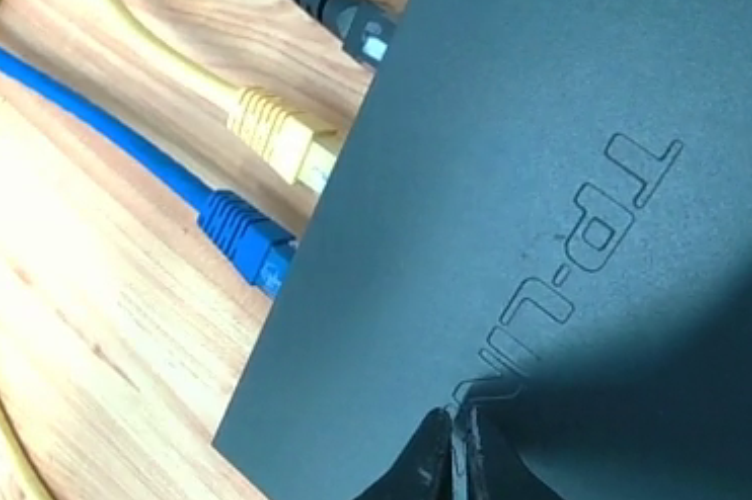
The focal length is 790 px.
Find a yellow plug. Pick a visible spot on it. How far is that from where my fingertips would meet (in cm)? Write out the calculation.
Where the fingertips would meet: at (461, 425), depth ≈ 14.9 cm
Yellow plug: at (298, 144), depth ≈ 16.2 cm
Ahead = object depth − fingertip depth = 16.2 − 14.9 = 1.3 cm
Right of the fingertips ≈ -3.4 cm
Down from the fingertips ≈ -5.6 cm
Distance = √(ahead² + right² + down²) = √(1.3² + (-3.4)² + (-5.6)²) = 6.7 cm
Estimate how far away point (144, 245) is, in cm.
21.7
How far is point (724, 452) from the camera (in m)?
0.13
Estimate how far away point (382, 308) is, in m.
0.15
